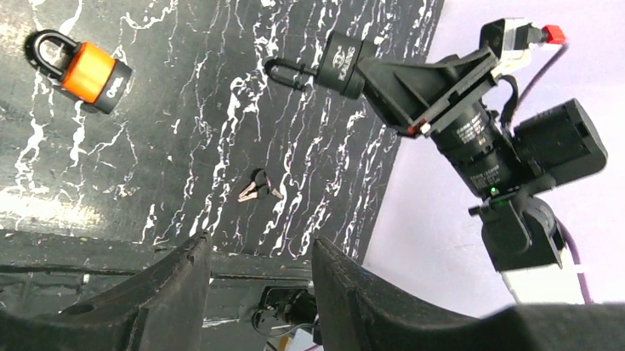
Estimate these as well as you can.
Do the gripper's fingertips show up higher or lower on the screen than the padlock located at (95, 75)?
lower
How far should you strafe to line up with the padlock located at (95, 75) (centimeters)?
left by 13.6
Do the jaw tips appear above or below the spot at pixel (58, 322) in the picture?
above
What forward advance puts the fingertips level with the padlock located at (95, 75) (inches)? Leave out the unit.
7.3
